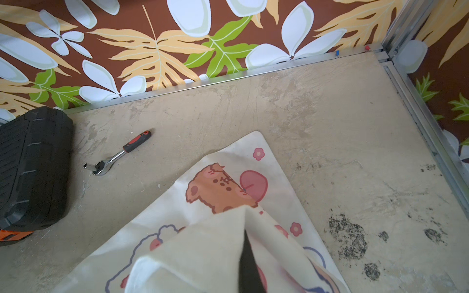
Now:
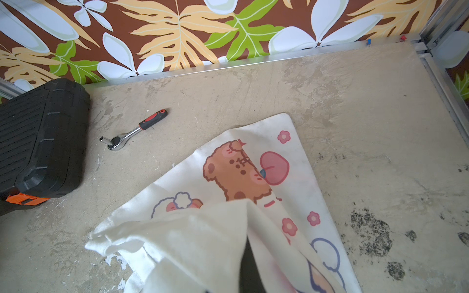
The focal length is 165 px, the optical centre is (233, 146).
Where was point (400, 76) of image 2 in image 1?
[366, 84]
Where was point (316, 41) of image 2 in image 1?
[289, 55]
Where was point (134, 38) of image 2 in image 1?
[114, 63]
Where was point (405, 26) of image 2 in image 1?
[367, 37]
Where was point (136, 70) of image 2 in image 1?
[119, 92]
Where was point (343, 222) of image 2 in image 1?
[322, 228]
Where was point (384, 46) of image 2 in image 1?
[350, 57]
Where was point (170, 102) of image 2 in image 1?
[153, 123]
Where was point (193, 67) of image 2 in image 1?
[175, 85]
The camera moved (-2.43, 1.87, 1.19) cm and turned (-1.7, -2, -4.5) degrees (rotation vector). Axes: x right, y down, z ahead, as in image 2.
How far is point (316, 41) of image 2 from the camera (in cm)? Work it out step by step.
Same point in image 1: (289, 55)
Lens distortion: small, but non-square pixels can throw off triangulation
Estimated depth ≈ 38.9 cm
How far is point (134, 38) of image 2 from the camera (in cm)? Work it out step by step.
Same point in image 1: (114, 63)
Lens distortion: small, but non-square pixels can throw off triangulation
Estimated depth ≈ 40.0 cm
